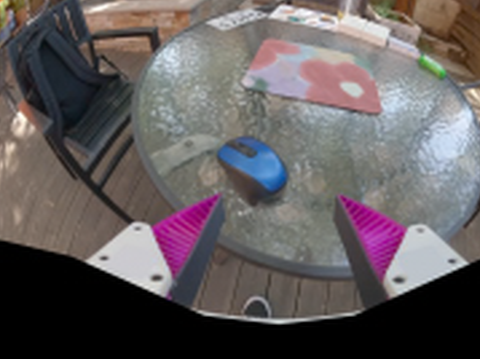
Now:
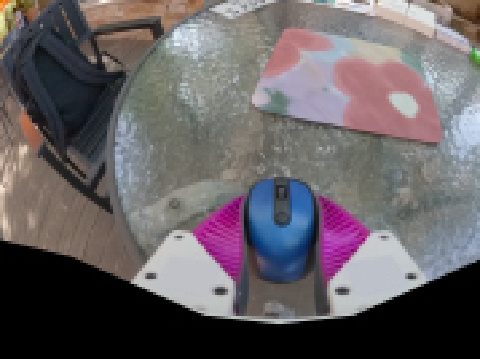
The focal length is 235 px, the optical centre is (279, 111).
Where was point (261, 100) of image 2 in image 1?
[248, 82]
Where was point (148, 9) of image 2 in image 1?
[137, 21]
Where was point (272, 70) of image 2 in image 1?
[255, 65]
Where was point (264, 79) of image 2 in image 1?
[250, 70]
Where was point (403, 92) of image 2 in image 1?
[352, 81]
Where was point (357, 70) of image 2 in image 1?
[318, 68]
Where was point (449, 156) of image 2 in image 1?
[387, 123]
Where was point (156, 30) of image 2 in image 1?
[153, 38]
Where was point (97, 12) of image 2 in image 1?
[87, 20]
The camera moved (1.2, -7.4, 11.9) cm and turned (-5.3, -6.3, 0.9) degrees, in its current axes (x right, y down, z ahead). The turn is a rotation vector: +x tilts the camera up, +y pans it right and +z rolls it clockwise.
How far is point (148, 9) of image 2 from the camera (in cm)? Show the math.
Match in image 1: (137, 21)
Lens distortion: too large to triangulate
Depth ≈ 162.3 cm
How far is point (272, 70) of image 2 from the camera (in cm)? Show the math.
Match in image 1: (255, 65)
Lens distortion: small
Corrected for the turn = (255, 65) rotated by (5.3, 6.3, -0.9) degrees = (280, 42)
Shift in y = 42 − 70 = -28 px
Pixels from centre = 42 − 111 = -69 px
Depth = (focal length × move down − pixels from centre × move ahead) / shift = (235 × (-7.4) − (-69) × 11.9) / (-28) = (-1739 − (-821.1)) / (-28) = -917.9 / (-28) = 32.8 cm
